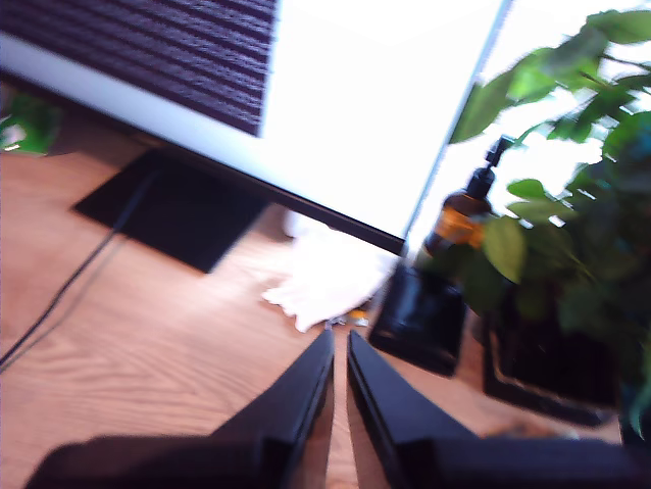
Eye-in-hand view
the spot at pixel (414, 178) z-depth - 376 mm.
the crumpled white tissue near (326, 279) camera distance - 491 mm.
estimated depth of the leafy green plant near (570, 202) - 358 mm.
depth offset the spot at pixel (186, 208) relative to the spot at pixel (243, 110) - 166 mm.
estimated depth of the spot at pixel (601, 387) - 443 mm.
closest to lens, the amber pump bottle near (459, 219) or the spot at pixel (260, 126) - The spot at pixel (260, 126).
